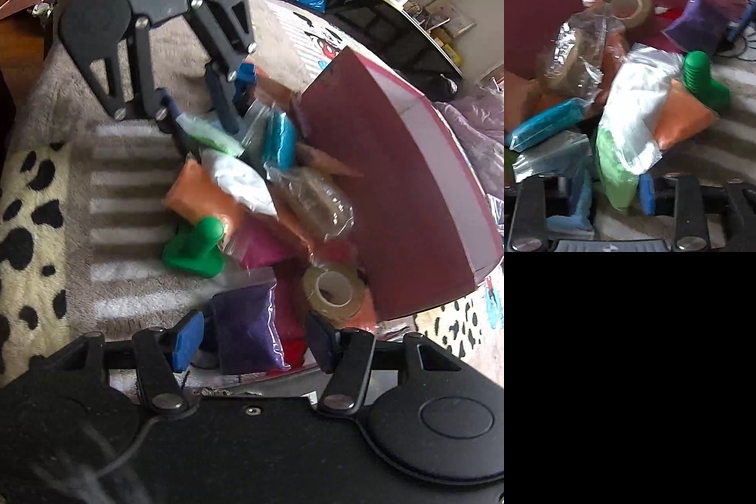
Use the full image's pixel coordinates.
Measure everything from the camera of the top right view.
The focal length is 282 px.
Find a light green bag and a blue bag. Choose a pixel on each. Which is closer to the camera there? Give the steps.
Light green bag: at (615, 174), depth ≈ 14.1 cm
Blue bag: at (548, 126), depth ≈ 16.8 cm
Depths: 14.1 < 16.8
Closer to the camera: light green bag
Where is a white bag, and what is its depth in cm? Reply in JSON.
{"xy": [638, 100], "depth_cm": 14.9}
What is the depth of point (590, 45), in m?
0.193
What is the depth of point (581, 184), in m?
0.167
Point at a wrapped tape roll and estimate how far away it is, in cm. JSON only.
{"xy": [571, 62], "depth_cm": 18.7}
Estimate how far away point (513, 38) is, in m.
0.249
